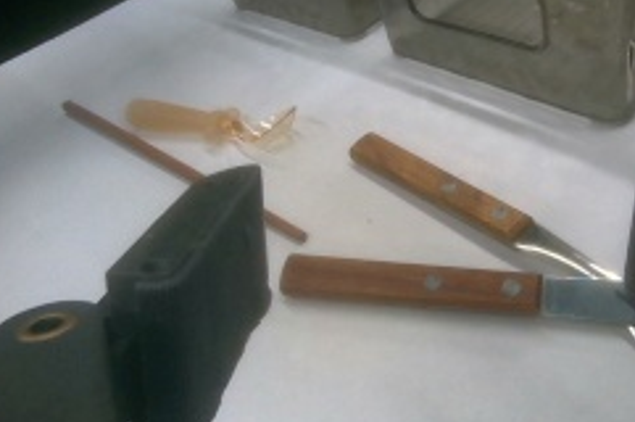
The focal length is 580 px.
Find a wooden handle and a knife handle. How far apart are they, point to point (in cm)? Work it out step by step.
Wooden handle: pixel (372, 151), depth ≈ 26.5 cm
Knife handle: pixel (320, 275), depth ≈ 21.5 cm
Gap across the image ≈ 5.1 cm
Depth gap = 26.5 - 21.5 = 5.0 cm
Total distance = √(gap across the image² + depth gap²) = √(5.1² + 5.0²) = 7.1 cm
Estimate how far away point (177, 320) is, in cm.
6.6
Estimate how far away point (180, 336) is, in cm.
6.6
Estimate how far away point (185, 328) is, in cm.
6.7
